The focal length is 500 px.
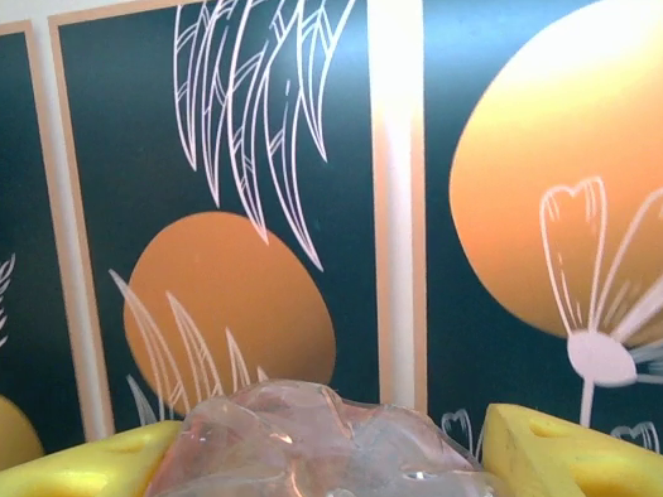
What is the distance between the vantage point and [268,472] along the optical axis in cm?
7.1

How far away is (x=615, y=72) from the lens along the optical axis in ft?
1.202

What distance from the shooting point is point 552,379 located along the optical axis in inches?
16.42

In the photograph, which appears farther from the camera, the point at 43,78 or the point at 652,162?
the point at 43,78

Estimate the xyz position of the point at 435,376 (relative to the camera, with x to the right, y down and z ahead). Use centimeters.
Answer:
(9.2, 11.4, 44.3)

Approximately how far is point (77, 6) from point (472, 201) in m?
0.411

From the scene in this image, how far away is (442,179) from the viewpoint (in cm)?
41.1

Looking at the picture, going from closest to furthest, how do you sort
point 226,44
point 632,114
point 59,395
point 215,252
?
point 632,114 → point 226,44 → point 215,252 → point 59,395

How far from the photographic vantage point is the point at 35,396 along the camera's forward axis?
1.893 feet

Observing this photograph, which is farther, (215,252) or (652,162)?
(215,252)

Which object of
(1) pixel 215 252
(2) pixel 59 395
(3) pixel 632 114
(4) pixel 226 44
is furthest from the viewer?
(2) pixel 59 395

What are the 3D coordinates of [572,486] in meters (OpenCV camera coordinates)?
(0.031, 0.031, 0.065)

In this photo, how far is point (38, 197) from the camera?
1.715ft

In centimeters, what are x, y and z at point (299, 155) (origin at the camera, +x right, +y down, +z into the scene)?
(-2.8, -8.1, 43.9)

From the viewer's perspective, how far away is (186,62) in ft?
1.480

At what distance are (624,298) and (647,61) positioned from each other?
0.175 meters

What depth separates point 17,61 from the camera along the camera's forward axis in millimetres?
498

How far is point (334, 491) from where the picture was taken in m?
0.070

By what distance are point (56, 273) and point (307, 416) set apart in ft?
1.770

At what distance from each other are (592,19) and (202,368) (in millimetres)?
455

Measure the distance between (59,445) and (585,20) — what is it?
0.684 metres

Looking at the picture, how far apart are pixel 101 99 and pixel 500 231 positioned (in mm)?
392
